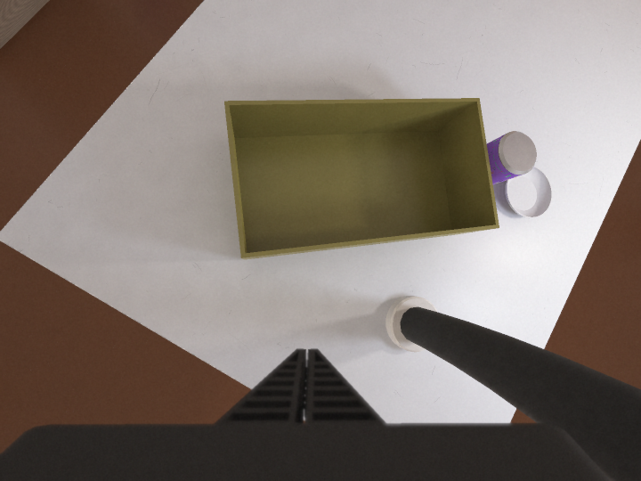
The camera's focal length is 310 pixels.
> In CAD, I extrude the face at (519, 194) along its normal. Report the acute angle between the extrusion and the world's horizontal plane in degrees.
90 deg
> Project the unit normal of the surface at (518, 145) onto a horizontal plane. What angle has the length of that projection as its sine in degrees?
0 deg
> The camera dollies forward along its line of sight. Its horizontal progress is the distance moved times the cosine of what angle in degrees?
77 deg
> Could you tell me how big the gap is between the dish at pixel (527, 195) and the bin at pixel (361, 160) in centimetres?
10.8 centimetres
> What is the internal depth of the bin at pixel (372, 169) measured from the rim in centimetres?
10.3 centimetres
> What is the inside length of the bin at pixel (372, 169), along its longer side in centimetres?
35.6 centimetres
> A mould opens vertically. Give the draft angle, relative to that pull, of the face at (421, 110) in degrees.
0 deg
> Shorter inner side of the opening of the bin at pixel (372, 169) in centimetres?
18.5 centimetres
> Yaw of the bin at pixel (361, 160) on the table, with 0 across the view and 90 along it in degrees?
7 deg
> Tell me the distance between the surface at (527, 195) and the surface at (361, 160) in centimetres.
33.7 centimetres
